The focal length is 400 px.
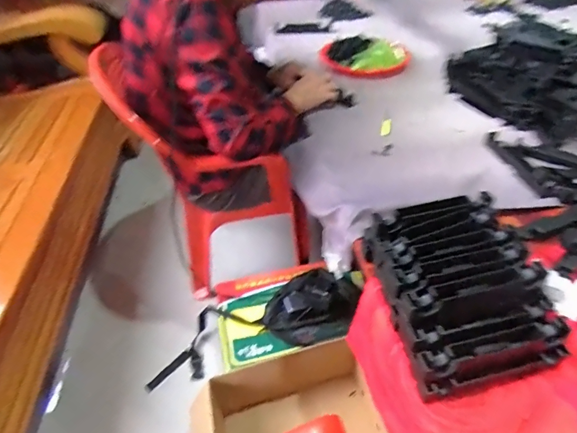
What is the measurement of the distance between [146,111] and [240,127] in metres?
0.357

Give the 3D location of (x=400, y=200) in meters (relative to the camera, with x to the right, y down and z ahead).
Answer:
(0.213, -0.031, 0.748)

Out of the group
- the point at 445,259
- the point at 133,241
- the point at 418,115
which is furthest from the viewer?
the point at 133,241

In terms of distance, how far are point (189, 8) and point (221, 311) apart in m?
0.723

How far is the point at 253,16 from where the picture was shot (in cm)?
168.4

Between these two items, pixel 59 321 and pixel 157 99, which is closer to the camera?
pixel 157 99

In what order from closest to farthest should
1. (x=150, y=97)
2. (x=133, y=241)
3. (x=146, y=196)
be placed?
(x=150, y=97) < (x=133, y=241) < (x=146, y=196)

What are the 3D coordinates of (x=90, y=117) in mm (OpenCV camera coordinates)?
(-716, -361, 1552)

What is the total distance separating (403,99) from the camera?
1.004m

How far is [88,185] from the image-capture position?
1.416m

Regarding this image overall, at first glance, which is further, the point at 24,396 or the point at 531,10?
the point at 531,10

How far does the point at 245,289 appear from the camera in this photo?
117.6 cm

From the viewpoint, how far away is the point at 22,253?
104.9cm

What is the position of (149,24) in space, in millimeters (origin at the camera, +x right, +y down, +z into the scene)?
(-250, -348, 766)

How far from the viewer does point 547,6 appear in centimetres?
173.4

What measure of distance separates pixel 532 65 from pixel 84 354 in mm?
1572

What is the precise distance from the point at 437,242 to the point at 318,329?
594 mm

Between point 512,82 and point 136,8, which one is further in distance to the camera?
point 512,82

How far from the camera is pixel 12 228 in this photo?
1.107 metres

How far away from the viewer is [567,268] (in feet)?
1.896

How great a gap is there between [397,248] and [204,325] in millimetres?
793

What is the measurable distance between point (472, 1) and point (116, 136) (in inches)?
62.26

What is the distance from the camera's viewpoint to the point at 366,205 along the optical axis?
0.716 metres
